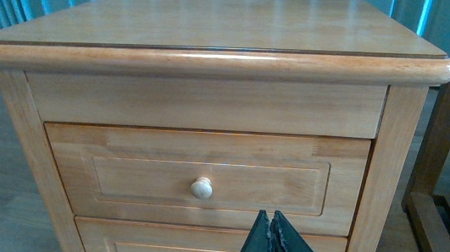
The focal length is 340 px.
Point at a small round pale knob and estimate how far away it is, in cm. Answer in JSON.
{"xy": [201, 189], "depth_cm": 39.2}
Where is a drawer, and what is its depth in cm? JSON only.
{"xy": [121, 172], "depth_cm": 41.1}
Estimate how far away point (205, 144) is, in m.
0.377
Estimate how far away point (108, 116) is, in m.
0.368
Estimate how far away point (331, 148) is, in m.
0.366
